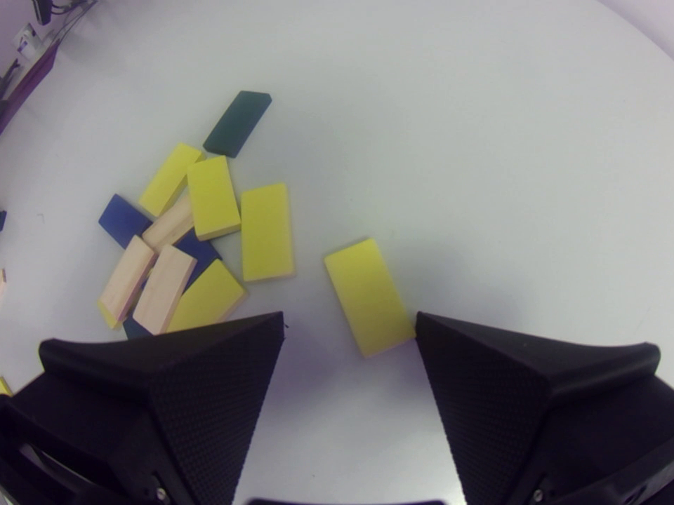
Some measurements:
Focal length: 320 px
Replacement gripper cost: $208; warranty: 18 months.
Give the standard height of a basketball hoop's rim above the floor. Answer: 10 feet (about 3.05 m)
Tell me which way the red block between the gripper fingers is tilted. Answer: The block between the gripper fingers is yellow, not red.
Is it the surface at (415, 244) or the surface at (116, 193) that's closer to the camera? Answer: the surface at (415, 244)
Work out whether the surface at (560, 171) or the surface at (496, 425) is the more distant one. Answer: the surface at (560, 171)
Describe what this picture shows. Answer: Two black gripper fingers reach toward a yellow block, with a loose pile of yellow, blue, dark green and bare-wood-coloured blocks to the left.
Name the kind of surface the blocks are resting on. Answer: A plain, smooth white surface
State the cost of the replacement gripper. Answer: $208
